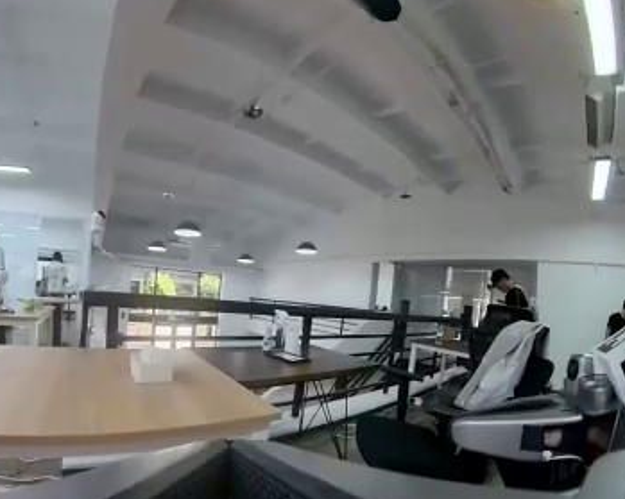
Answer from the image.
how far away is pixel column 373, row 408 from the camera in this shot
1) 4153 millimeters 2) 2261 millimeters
2

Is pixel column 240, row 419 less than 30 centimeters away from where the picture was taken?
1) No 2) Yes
1

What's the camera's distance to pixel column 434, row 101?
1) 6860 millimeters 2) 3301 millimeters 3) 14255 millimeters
2

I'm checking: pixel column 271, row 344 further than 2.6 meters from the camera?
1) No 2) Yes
1

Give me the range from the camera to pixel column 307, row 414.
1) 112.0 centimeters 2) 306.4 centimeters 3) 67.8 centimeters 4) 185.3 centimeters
4

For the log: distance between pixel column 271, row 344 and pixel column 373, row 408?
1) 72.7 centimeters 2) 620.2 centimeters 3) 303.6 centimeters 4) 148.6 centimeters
4

